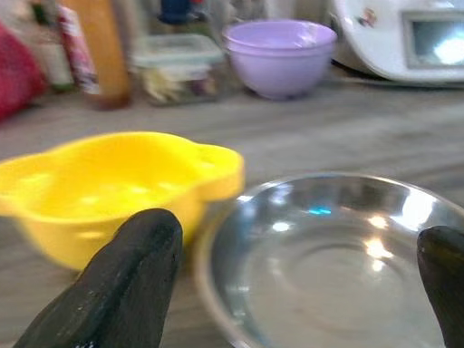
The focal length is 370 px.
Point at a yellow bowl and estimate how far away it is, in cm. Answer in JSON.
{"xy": [70, 194], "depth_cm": 23.4}
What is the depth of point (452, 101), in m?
0.49
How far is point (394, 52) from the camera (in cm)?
50.2
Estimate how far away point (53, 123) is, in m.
0.42
